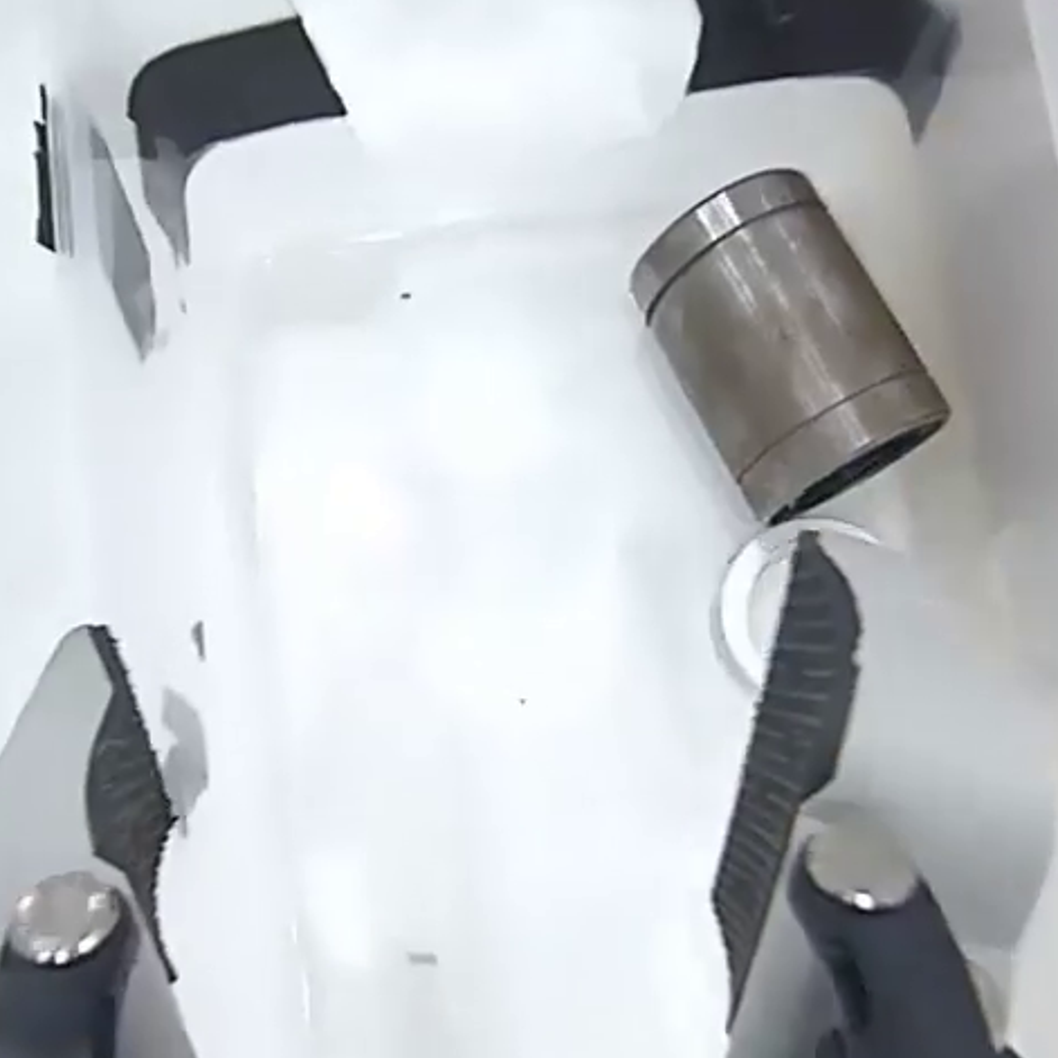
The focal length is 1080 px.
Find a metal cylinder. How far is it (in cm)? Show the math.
Position in the image: (755, 297)
Edges: (689, 395), (875, 285)
Size in the image = sqrt((875 - 689)**2 + (395 - 285)**2) = 216 px
Real size ~ 4.9 cm
Depth = focal length * real size / size in the image = 1080 * 4.9 / 216 = 24.5 cm
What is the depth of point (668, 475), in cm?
28.7
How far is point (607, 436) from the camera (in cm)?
28.9
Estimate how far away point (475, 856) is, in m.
0.273
